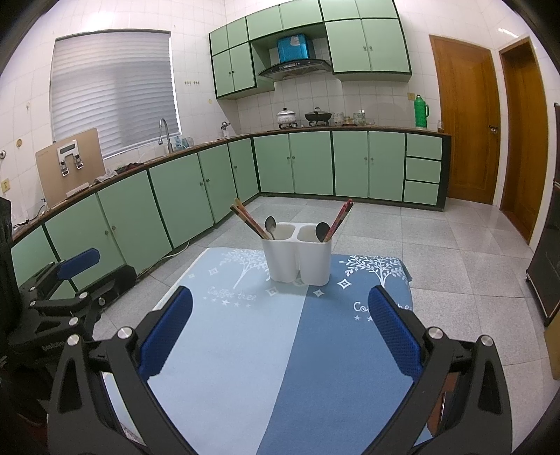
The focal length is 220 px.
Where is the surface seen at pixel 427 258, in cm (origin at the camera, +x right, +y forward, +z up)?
(98.8, 118.9, -20.7)

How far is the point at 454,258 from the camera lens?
1.122m

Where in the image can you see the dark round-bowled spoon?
(322, 231)

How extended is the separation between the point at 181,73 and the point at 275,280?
257.0 cm

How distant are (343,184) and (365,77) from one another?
1242 mm

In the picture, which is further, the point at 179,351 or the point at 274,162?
the point at 274,162

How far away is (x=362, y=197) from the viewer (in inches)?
81.96

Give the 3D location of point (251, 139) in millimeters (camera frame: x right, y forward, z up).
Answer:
(-333, 2329, 1030)

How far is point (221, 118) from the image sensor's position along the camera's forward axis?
2530 millimetres

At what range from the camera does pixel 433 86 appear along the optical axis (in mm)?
1520

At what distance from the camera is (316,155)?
2.093m

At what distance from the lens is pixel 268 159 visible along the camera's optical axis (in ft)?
7.774

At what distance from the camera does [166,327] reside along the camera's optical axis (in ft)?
0.263

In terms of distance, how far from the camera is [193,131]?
86.03 inches

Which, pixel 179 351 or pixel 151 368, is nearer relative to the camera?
pixel 151 368

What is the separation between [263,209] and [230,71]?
180.7 centimetres

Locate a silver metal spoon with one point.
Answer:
[270,225]

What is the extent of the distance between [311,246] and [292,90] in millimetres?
2613

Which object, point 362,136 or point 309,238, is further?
point 362,136
